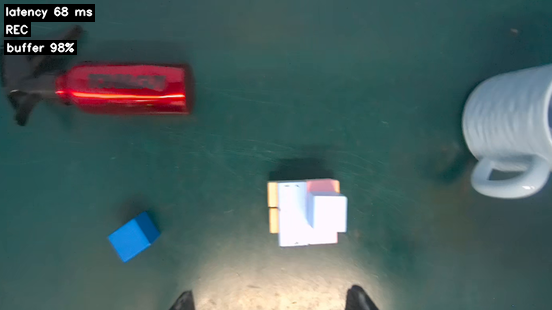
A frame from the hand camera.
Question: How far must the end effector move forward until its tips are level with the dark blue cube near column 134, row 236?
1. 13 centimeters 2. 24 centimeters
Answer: 1

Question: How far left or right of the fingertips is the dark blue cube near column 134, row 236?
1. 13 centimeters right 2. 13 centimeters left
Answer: 2

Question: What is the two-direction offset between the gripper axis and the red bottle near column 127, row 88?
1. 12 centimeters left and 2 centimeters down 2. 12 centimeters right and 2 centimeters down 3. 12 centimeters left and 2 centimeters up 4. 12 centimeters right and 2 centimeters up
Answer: 3

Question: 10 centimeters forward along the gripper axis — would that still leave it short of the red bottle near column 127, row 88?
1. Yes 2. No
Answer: 1

